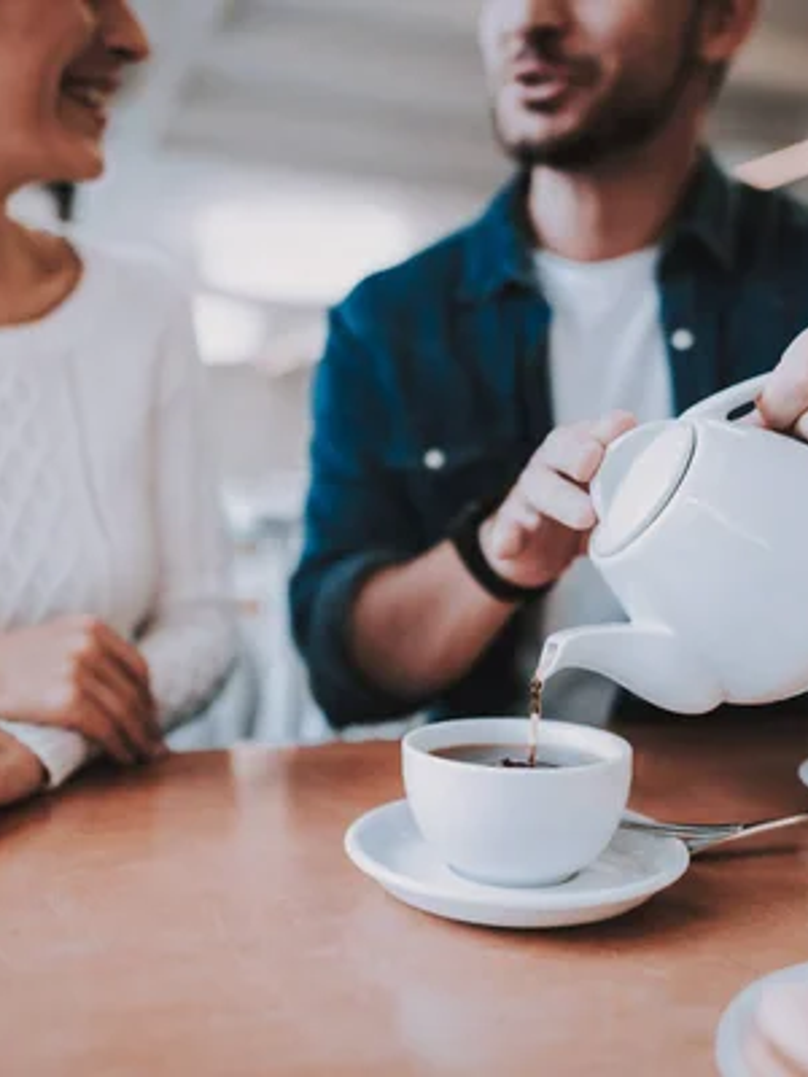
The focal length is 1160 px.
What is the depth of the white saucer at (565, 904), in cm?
62.5
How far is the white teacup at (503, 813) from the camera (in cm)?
61.0
